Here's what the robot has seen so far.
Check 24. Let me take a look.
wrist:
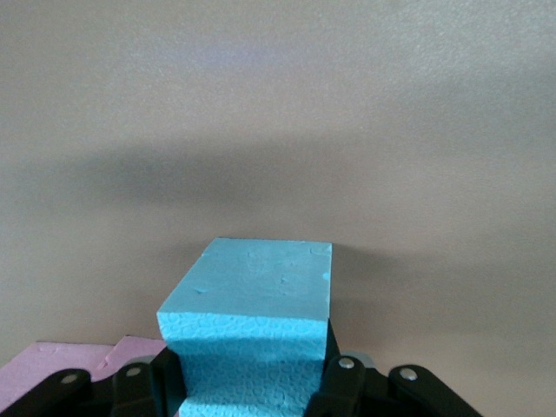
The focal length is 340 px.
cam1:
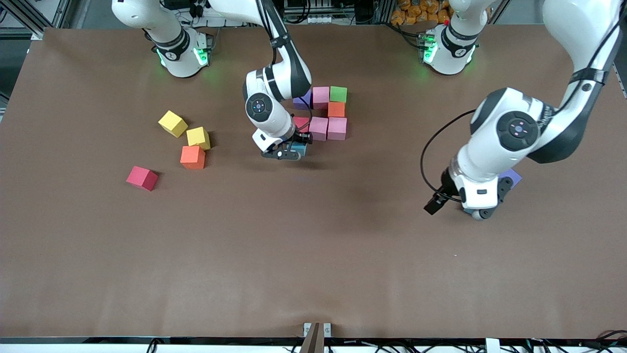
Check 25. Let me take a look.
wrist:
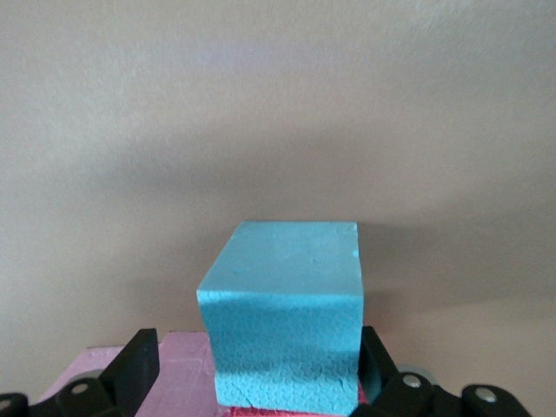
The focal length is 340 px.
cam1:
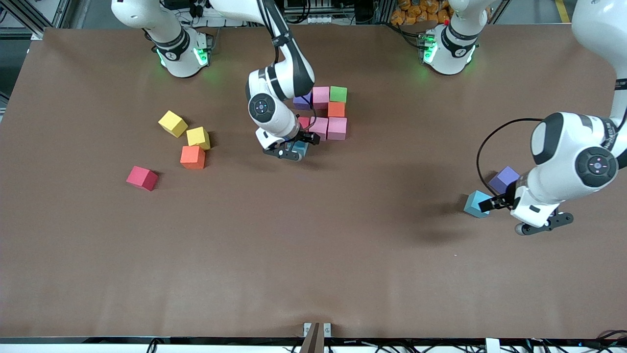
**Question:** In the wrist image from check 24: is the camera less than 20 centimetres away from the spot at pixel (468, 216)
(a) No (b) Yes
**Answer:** b

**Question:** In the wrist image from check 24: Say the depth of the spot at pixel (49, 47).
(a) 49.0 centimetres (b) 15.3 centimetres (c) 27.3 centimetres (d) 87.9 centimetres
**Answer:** b

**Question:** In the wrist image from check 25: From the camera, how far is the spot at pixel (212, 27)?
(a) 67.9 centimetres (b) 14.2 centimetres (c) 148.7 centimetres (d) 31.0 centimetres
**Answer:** b

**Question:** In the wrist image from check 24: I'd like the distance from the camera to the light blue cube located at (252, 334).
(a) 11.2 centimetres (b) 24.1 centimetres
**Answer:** a

